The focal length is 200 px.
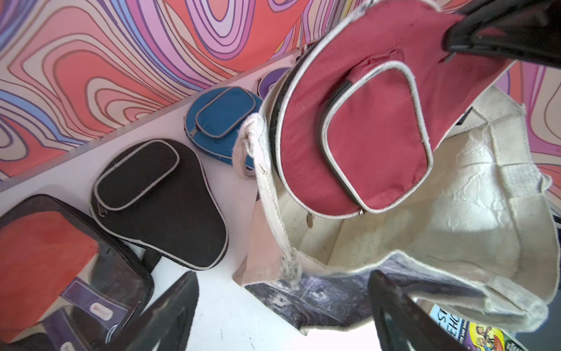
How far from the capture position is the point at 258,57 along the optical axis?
62.6cm

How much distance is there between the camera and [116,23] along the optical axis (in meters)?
0.352

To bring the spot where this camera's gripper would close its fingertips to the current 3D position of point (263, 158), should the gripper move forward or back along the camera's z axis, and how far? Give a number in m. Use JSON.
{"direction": "forward", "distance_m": 0.040}

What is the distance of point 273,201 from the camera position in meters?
0.138

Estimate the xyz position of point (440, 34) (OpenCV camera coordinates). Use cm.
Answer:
(10.7, -8.7, 13.2)

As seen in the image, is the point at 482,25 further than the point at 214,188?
No

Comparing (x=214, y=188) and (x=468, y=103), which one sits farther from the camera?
(x=214, y=188)

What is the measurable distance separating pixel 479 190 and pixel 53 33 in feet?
2.170

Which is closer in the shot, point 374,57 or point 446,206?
point 374,57

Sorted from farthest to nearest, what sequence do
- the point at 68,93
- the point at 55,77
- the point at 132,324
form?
1. the point at 68,93
2. the point at 55,77
3. the point at 132,324

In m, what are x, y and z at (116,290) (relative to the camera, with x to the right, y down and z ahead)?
(-0.258, 0.172, 0.306)

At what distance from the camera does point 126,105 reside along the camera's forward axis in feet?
1.481

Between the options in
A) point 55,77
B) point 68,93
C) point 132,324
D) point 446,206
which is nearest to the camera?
point 132,324

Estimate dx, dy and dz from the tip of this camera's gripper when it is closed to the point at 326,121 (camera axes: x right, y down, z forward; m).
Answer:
(0.032, -0.085, 0.045)

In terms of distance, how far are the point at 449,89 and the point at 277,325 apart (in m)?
0.382

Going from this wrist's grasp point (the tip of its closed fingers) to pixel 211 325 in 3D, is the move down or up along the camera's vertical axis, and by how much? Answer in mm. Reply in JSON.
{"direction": "down", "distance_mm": 186}

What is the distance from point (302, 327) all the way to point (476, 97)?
0.359m

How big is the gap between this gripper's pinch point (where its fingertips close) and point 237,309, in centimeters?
30.6

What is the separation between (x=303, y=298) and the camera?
24.9cm

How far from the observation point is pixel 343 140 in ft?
0.502

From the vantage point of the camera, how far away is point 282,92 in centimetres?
14.2

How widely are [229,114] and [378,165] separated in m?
0.376

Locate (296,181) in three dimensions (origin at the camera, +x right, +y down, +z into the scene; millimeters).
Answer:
(14, 7, 172)

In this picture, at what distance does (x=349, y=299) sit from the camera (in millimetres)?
205

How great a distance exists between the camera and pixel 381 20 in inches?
4.68

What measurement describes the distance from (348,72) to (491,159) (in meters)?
0.256

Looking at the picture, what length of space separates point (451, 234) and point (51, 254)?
60.9 cm
